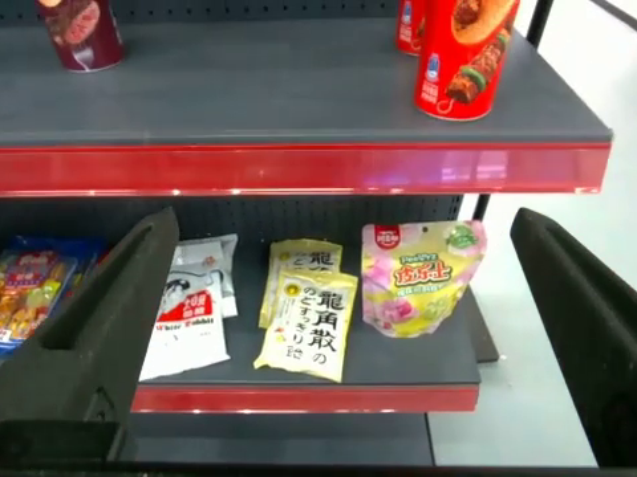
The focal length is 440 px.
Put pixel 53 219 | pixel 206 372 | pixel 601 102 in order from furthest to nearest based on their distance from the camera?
1. pixel 601 102
2. pixel 53 219
3. pixel 206 372

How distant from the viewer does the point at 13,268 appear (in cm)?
76.5

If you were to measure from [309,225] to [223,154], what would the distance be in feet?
1.608

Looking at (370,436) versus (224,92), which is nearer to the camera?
(224,92)

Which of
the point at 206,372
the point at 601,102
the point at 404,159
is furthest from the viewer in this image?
the point at 601,102

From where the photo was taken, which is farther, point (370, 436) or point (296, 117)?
point (370, 436)

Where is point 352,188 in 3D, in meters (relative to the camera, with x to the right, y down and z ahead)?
(0.028, -0.040, 0.354)

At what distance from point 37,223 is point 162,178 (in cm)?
61.3

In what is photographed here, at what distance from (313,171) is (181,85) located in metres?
0.180

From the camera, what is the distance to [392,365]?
26.27 inches

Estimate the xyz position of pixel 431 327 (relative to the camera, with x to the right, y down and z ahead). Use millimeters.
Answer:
(184, 146, 704)

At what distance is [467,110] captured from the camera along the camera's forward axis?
35.6cm

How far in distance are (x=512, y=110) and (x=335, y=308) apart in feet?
1.427

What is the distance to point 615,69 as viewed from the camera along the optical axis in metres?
2.350

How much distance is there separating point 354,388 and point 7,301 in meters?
0.593

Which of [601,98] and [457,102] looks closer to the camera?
[457,102]

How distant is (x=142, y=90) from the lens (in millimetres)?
417

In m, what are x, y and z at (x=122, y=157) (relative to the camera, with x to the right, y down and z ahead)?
(-0.157, -0.065, 0.346)

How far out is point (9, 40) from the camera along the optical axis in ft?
1.812

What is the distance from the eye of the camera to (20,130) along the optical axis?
0.358 m

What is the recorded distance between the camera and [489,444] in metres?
1.077

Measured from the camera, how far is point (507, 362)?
1227 mm

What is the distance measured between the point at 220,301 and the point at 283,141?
0.425m
